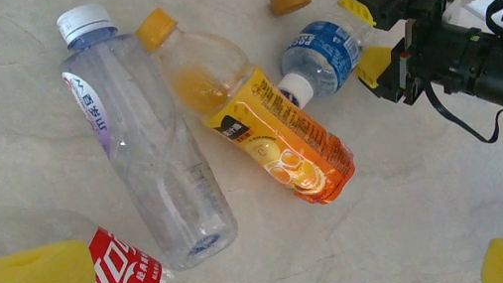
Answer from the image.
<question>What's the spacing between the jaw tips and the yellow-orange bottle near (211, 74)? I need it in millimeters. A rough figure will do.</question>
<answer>roughly 212 millimetres</answer>
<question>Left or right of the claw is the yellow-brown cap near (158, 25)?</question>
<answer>left</answer>
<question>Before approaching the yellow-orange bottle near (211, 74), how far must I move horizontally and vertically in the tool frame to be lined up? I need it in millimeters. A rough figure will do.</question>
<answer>54 millimetres to the left; 28 millimetres down</answer>
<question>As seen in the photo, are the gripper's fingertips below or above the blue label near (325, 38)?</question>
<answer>below</answer>
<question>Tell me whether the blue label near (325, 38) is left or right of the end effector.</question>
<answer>right</answer>
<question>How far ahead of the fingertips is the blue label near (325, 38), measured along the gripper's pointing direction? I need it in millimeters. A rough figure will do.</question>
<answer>roughly 282 millimetres</answer>
